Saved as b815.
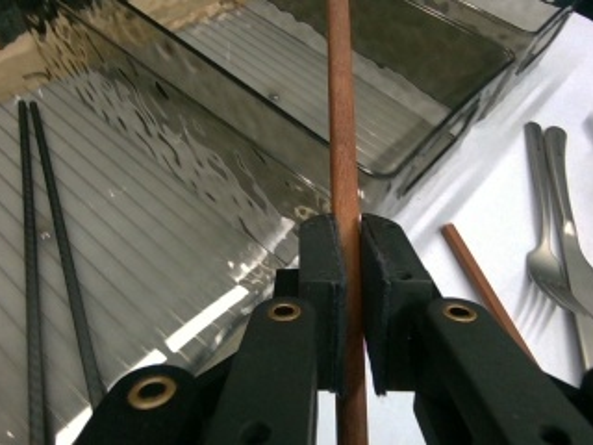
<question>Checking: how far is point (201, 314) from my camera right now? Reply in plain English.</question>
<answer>0.208 meters.</answer>
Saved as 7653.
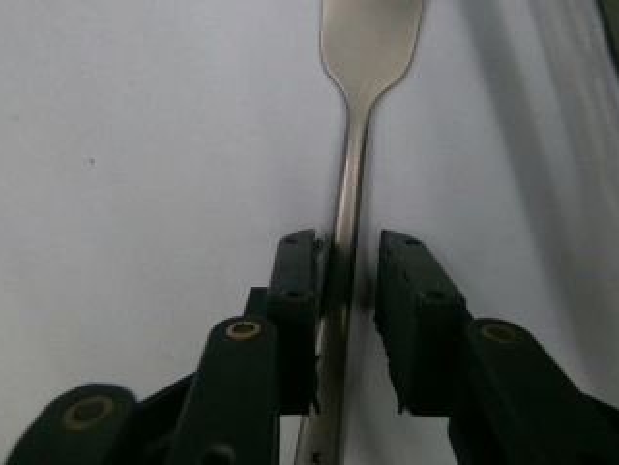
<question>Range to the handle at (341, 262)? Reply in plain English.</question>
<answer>Estimated at 0.094 meters.</answer>
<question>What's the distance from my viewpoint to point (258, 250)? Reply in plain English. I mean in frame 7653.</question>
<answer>Its depth is about 0.110 meters.</answer>
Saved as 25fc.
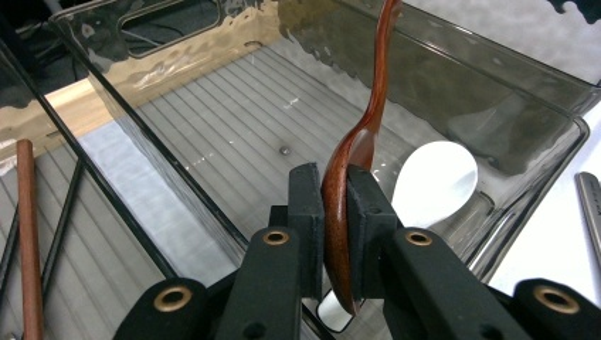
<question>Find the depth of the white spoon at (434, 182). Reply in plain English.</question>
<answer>Somewhere near 0.188 meters.</answer>
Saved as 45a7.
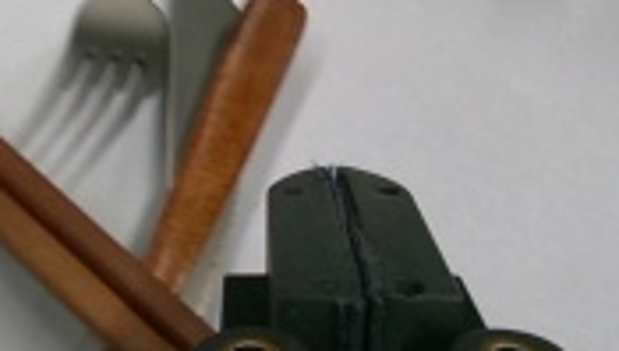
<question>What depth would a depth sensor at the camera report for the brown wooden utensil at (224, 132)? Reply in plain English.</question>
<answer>The camera is 0.167 meters from the brown wooden utensil at (224, 132).</answer>
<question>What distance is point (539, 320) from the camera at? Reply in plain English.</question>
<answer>Point (539, 320) sits about 0.178 meters away.</answer>
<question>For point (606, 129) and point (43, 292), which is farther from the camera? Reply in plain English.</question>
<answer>point (606, 129)</answer>
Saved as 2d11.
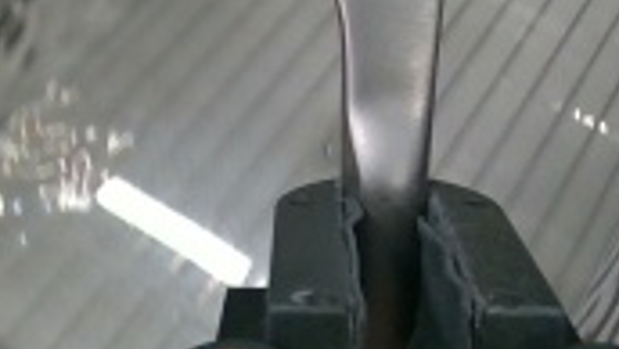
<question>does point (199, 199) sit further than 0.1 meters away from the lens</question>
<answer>Yes.</answer>
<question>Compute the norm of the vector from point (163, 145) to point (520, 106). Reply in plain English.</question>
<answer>approx 0.099 meters</answer>
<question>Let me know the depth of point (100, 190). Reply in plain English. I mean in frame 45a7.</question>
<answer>0.168 meters or so.</answer>
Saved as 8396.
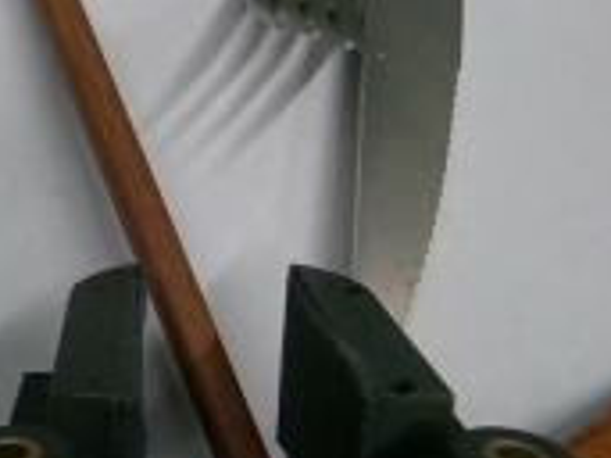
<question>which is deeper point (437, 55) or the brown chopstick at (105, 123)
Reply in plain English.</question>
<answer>Point (437, 55) is the farther one.</answer>
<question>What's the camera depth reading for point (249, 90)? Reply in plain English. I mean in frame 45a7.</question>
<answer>Point (249, 90) sits about 0.175 meters away.</answer>
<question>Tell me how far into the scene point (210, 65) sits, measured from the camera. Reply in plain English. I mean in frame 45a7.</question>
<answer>0.189 meters.</answer>
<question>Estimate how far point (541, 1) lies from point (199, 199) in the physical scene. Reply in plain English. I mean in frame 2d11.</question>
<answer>About 0.121 meters apart.</answer>
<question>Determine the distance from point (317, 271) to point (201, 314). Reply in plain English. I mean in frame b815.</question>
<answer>Looks like 0.145 meters.</answer>
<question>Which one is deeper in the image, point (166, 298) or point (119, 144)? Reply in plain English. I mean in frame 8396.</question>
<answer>Point (119, 144) is further away.</answer>
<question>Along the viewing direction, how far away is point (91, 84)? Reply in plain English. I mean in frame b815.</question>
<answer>0.251 meters or so.</answer>
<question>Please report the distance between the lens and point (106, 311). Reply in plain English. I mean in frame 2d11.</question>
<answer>That's 0.185 meters.</answer>
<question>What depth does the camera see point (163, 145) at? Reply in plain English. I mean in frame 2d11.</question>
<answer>Roughly 0.204 meters.</answer>
